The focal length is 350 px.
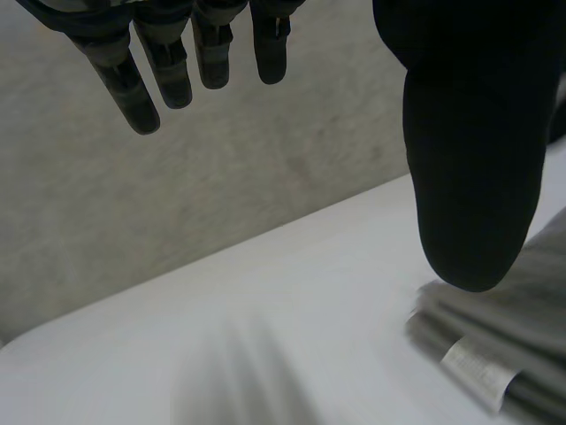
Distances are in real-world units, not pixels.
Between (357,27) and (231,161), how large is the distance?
1.238 ft

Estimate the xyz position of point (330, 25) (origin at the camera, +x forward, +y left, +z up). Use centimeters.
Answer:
(68.2, -9.2, 37.6)

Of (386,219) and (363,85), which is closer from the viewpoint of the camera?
(386,219)

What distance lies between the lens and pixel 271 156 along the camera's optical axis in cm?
68.6

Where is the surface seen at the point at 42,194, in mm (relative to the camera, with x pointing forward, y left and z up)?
(575, 402, 35)

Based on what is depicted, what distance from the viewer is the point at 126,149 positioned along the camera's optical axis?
23.75 inches

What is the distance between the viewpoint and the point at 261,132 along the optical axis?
67.2 cm

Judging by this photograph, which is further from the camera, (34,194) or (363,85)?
(363,85)

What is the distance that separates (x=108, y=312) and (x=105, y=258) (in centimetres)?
10.8

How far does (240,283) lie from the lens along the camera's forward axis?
49.3 cm

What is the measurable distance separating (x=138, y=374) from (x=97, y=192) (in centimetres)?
35.9

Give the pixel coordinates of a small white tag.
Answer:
[478,368]

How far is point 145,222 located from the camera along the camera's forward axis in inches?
24.87

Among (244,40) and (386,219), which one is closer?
(386,219)

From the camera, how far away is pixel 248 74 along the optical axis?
648 millimetres

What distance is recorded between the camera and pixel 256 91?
658 mm

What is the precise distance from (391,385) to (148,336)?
1.030 feet

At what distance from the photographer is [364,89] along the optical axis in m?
0.726
